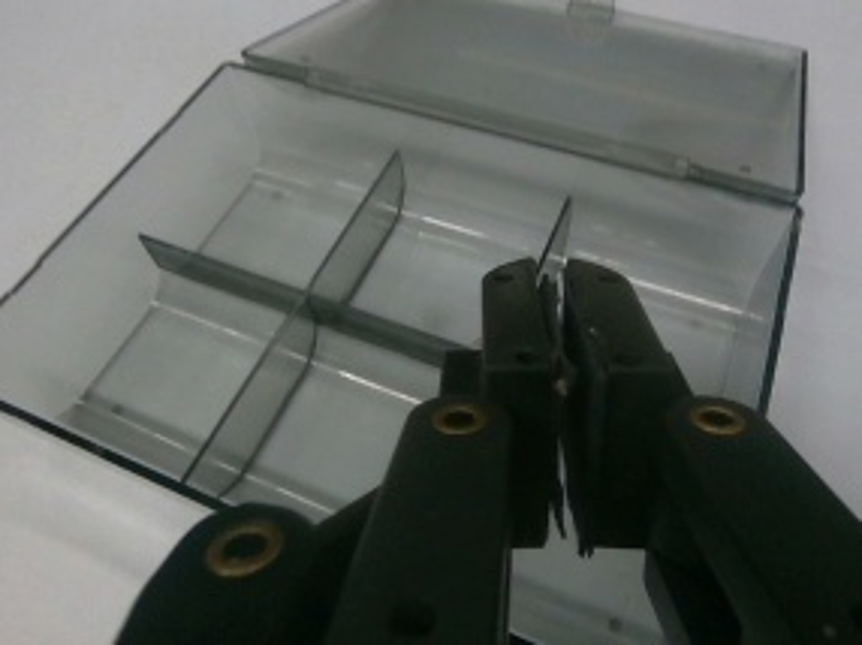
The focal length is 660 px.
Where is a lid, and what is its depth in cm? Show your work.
Location: (646, 94)
Edge pixels: (338, 5), (800, 120)
Span in pixels = √((800 - 338)² + (120 - 5)²) = 476 px
Physical span ≈ 20.5 cm
Depth = focal length · physical span / span in pixels = 660 · 20.5 / 476 = 28.4 cm
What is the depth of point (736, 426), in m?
0.071
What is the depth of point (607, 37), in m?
0.280
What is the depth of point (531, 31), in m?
0.284
